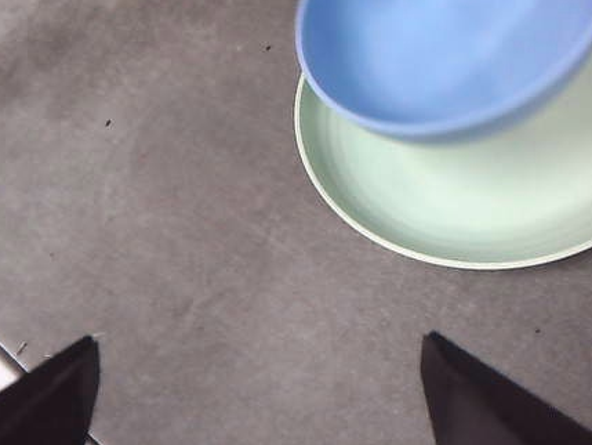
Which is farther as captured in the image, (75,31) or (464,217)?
(75,31)

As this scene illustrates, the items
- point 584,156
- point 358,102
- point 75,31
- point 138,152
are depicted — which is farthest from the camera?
point 75,31

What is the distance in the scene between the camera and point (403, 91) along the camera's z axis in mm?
309

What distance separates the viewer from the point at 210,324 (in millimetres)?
347

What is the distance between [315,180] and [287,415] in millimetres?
123

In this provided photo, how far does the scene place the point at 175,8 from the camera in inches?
17.58

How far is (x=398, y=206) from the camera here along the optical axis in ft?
1.14

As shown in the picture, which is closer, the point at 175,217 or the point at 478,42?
the point at 478,42

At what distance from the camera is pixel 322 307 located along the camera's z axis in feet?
1.10

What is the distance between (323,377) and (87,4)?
340 mm

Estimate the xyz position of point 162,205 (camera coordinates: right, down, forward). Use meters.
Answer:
(-0.084, -0.011, 0.384)

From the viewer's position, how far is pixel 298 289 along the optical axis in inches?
13.47

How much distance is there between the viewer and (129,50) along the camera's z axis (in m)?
0.44

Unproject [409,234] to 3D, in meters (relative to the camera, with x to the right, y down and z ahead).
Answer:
(0.060, 0.006, 0.335)

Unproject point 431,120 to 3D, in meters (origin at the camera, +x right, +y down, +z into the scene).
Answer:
(0.064, -0.048, 0.298)

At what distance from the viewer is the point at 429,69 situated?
1.019 feet

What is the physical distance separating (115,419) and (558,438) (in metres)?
0.30

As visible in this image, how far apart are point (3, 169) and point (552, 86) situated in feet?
1.16

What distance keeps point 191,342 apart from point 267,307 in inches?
1.85

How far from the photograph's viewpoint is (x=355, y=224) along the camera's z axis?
12.78 inches

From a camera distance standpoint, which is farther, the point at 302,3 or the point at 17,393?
the point at 302,3

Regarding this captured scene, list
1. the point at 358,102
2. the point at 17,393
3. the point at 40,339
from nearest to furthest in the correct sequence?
1. the point at 17,393
2. the point at 358,102
3. the point at 40,339

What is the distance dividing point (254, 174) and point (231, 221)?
3.3 cm
